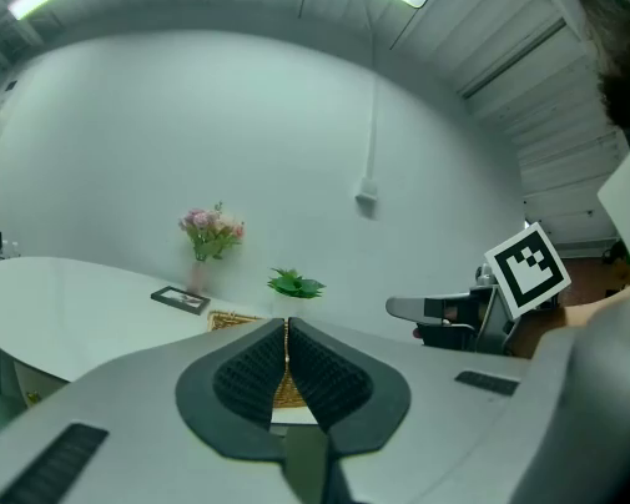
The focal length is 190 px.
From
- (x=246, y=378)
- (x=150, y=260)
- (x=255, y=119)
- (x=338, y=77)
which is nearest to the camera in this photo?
(x=246, y=378)

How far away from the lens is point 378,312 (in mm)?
904

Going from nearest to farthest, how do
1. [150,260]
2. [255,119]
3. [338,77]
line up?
[150,260] → [255,119] → [338,77]

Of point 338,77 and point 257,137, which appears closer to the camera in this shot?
point 257,137

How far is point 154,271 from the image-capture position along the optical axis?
60.3 centimetres

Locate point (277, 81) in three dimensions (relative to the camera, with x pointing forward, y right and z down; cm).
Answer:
(72.6, -16.5, -86.9)

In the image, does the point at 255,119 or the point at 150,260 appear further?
the point at 255,119

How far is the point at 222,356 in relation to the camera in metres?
0.064

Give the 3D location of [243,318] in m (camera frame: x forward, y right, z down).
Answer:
(0.344, -0.134, 0.132)

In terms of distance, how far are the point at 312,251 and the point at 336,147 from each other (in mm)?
505

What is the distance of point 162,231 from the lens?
0.609m

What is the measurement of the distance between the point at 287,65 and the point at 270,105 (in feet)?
1.097

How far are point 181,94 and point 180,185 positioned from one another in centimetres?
50.7

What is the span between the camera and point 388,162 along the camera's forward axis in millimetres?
914

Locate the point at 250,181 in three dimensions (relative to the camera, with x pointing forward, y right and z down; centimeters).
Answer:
(70.8, -26.4, -28.9)

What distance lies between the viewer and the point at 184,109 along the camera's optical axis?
0.600 meters

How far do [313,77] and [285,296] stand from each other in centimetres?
111.0

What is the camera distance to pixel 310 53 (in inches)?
30.65

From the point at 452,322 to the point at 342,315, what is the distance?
0.700 m

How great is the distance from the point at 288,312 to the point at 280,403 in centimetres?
38.1

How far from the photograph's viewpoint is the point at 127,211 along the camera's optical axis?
0.555 metres

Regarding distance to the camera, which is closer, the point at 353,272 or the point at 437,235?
the point at 353,272

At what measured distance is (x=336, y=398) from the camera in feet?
0.242
